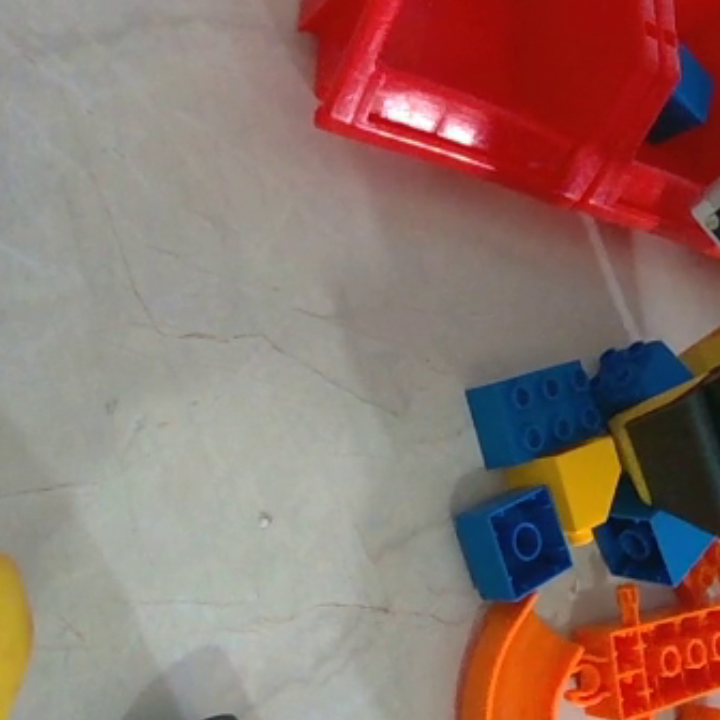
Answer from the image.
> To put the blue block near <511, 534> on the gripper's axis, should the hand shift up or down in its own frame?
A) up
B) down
B
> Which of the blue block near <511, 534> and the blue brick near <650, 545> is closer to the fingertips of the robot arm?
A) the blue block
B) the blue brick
A
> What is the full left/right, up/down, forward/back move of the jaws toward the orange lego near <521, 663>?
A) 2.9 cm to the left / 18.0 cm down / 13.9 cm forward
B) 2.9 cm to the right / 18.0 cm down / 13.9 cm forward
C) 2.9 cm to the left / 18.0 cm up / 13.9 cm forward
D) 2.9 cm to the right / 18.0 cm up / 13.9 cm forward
B
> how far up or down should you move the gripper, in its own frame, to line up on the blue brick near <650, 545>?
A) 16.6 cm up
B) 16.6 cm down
B
